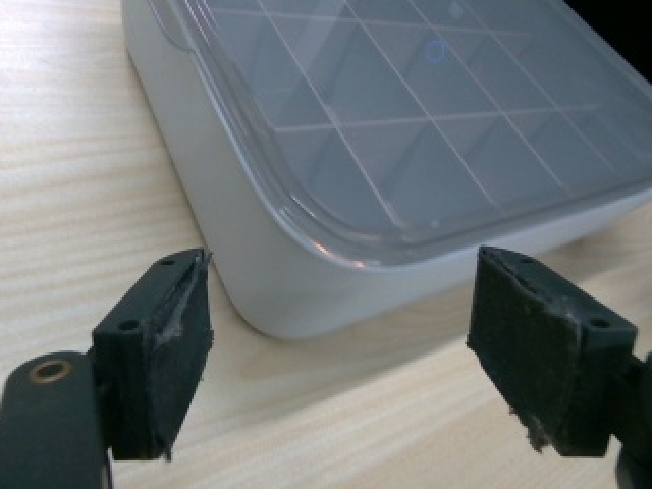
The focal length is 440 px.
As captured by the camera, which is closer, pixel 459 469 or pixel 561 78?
pixel 459 469

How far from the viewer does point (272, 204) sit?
0.426ft

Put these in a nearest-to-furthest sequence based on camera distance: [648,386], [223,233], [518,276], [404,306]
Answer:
[648,386] → [518,276] → [223,233] → [404,306]

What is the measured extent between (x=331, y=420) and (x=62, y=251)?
5.21 inches

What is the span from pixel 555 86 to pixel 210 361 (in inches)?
10.43

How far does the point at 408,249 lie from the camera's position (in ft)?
0.462

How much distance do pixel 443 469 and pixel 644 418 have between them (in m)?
0.151

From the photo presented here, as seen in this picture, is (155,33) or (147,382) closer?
(147,382)

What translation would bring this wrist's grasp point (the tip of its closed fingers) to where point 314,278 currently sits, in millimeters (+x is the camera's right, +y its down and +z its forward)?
(-9, 3, 32)

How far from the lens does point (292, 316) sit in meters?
0.172

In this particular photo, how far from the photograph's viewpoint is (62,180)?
19.4 centimetres

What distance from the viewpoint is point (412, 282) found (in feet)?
0.642

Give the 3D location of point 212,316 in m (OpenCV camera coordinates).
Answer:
(-0.049, 0.031, 0.189)

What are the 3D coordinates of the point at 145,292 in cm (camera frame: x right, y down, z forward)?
(-3.2, 0.9, 7.7)

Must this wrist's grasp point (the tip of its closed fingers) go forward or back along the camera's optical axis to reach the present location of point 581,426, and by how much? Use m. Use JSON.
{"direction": "back", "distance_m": 0.041}

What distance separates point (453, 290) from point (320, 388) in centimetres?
10.5

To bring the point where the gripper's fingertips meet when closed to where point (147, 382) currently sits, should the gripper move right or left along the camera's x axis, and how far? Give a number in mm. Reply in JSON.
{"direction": "left", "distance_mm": 32}

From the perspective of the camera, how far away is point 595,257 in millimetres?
336

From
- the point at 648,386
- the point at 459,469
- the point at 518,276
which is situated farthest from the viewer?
the point at 459,469

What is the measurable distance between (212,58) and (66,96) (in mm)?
115

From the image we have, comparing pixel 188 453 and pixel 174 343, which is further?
pixel 188 453

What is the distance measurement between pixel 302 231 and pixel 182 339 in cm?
5.7

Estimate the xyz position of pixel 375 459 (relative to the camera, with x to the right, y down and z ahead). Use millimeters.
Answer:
(21, 90, 186)

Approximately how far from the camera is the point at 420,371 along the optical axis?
0.218 meters

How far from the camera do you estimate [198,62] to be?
6.00 inches

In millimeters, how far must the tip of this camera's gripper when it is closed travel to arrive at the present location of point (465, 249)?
59

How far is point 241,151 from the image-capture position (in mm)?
138
